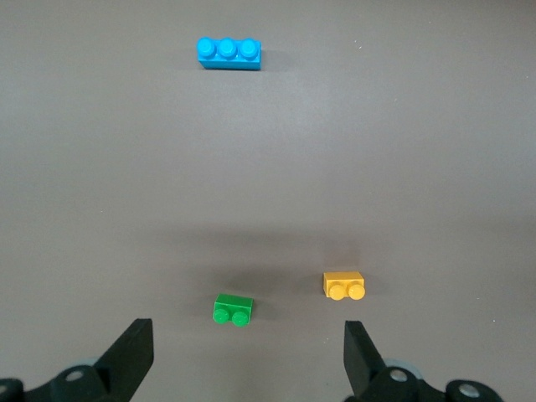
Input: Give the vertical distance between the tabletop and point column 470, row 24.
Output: It's 0.0 centimetres up.
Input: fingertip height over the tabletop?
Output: The drop is 39.6 centimetres.
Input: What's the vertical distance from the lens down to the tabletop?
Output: It's 55.0 centimetres up.
